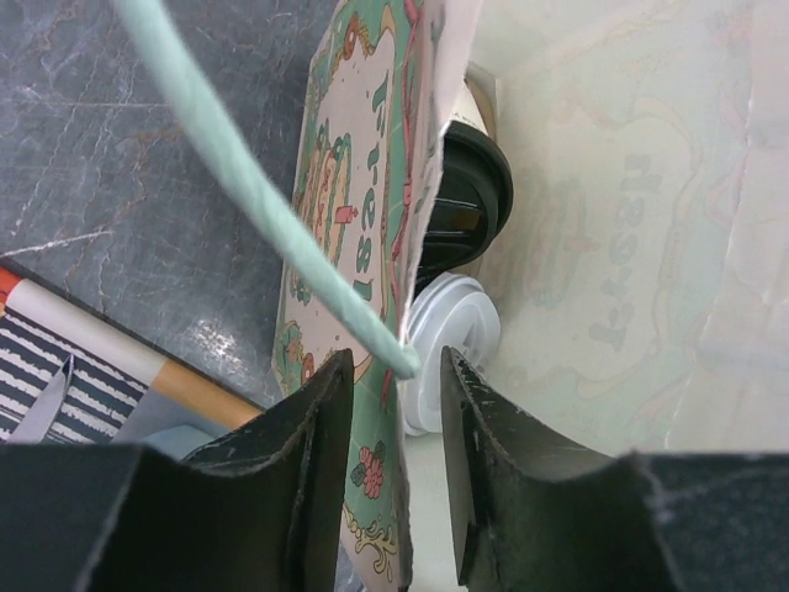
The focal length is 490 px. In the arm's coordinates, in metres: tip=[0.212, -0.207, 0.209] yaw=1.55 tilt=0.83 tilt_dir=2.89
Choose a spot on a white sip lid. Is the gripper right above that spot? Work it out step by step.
White sip lid: at (453, 315)
Spot straight below the gripper: (330, 302)
Error right in the image ≈ 0.046 m
Error up in the image ≈ 0.003 m
Image right, in the arm's axes = (cos(yaw), sin(yaw)) = (cos(1.55), sin(1.55)) = (0.021, 1.000)
Image up, in the arm's axes = (-sin(yaw), cos(yaw)) = (-1.000, 0.021)
Move = error right × image right + error up × image up = 0.046 × (0.021, 1.000) + 0.003 × (-1.000, 0.021) = (-0.002, 0.046) m
New position = tip + move = (0.212, -0.207) + (-0.002, 0.046) = (0.210, -0.161) m
Length of the move = √((-0.002)² + 0.046²) = 0.046 m
Lined up (within 0.02 m)? 0.046 ≥ 0.02, so no
